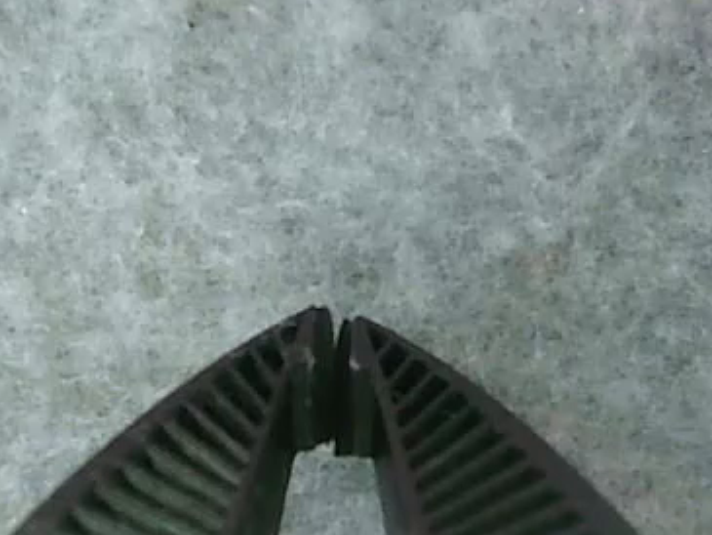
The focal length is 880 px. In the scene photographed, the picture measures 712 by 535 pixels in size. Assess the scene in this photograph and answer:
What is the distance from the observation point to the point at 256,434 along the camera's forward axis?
105 mm

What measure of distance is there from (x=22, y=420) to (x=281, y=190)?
5.3cm

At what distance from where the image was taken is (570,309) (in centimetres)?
13.7

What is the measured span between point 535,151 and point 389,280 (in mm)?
31

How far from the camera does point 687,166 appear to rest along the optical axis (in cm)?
13.8

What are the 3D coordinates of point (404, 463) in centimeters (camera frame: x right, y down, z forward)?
(0.5, 2.2, 9.9)

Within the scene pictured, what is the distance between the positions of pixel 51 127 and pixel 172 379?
4.5 centimetres

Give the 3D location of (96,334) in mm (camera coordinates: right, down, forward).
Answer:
(-40, 10, 141)

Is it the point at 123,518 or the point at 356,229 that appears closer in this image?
the point at 123,518

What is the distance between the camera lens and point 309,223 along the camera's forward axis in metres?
0.140

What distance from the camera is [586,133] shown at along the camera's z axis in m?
0.139

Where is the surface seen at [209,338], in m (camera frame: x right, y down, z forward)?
(-0.023, 0.011, 0.140)

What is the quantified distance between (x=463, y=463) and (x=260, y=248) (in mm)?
55

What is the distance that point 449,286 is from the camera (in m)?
0.139

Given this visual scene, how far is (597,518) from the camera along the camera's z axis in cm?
8.9

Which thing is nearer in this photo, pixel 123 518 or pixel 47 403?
pixel 123 518

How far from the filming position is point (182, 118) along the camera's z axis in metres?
0.142

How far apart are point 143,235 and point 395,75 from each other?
4.8 centimetres

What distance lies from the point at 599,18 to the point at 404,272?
0.053 m

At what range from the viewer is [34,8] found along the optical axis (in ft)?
0.474
